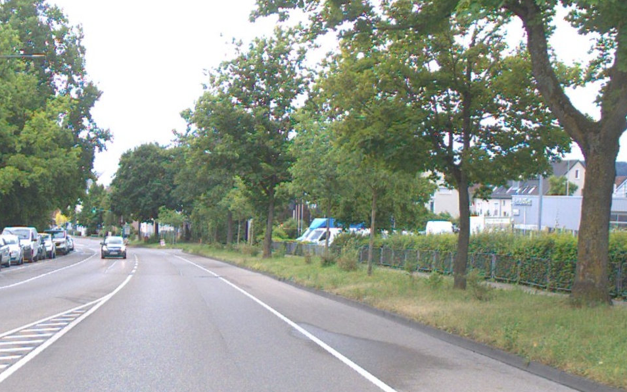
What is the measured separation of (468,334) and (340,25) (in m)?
7.04

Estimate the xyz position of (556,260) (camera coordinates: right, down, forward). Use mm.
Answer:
(7075, 1812, 31943)

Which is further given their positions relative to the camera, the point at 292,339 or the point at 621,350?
the point at 292,339

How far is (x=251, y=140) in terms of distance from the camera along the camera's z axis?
5779cm

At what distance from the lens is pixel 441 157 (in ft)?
81.6

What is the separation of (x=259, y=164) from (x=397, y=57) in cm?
3233

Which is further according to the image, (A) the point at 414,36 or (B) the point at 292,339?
(A) the point at 414,36

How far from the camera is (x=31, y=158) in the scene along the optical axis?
74793 mm

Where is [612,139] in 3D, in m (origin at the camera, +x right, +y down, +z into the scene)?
(4.96, -0.90, 18.35)

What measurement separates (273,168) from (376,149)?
31.0 meters

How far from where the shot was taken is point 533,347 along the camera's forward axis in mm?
13437

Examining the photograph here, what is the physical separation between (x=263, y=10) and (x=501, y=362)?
8.42 m

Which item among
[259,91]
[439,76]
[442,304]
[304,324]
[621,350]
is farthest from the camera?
[259,91]

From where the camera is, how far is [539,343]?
1387cm

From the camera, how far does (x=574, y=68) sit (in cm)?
2554

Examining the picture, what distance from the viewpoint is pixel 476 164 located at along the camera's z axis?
23.7 meters

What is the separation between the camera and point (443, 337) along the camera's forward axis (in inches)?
664

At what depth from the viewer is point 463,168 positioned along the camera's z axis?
25.7 metres

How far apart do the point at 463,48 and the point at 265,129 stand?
27.1 m

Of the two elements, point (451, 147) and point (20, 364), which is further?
point (451, 147)

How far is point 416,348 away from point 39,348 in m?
5.33

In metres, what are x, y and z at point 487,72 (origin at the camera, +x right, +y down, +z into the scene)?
(4.11, -2.80, 25.83)

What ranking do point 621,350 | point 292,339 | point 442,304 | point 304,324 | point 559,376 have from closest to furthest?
point 559,376 < point 621,350 < point 292,339 < point 304,324 < point 442,304
